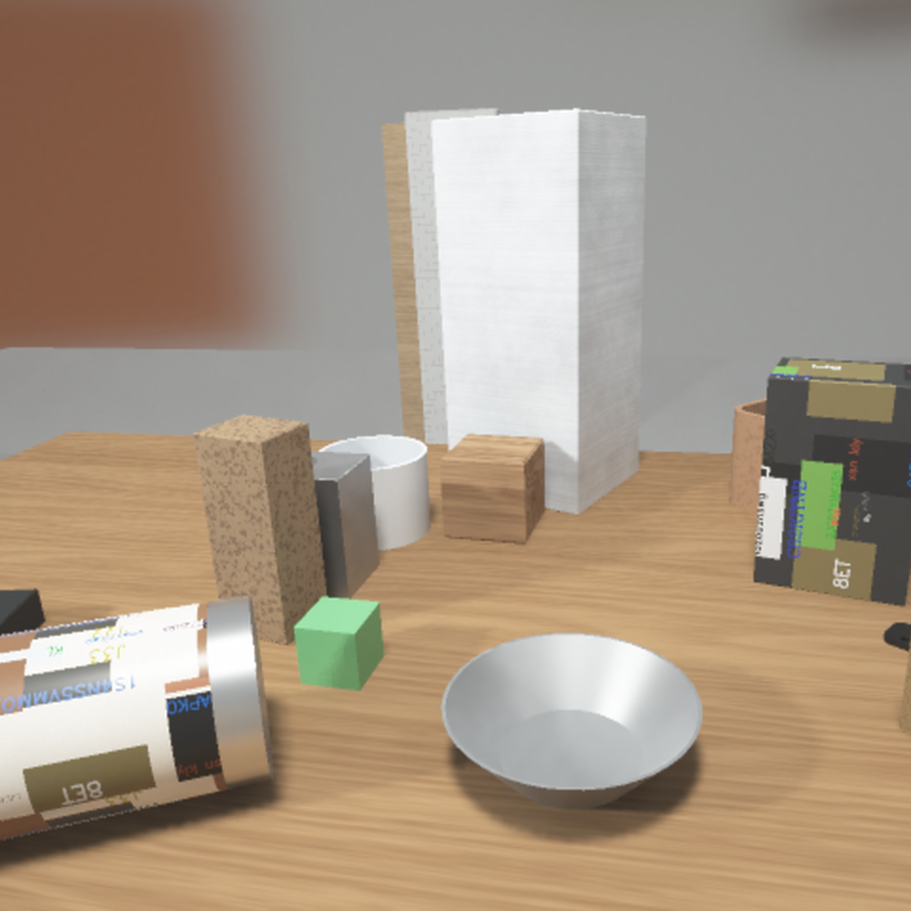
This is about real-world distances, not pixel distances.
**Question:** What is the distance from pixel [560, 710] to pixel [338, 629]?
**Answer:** 10.3 cm

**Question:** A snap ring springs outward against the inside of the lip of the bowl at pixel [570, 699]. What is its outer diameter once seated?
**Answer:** 9.5 cm

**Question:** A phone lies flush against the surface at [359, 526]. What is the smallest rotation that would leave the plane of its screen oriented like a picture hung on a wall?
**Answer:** 0 deg

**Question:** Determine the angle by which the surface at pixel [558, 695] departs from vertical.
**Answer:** 39 deg

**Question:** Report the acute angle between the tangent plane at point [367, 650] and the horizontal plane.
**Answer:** 90 deg

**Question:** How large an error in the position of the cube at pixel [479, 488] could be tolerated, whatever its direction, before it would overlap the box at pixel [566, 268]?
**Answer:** 0.6 cm

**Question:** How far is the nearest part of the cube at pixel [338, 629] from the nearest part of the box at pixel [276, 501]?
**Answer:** 2.1 cm

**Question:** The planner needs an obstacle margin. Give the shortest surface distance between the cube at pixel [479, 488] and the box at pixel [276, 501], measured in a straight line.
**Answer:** 10.9 cm

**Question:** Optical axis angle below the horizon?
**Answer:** 18 deg

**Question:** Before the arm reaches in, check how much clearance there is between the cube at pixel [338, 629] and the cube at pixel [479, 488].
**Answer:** 13.6 cm

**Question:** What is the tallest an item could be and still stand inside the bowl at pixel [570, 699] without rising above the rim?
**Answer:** 2.4 cm

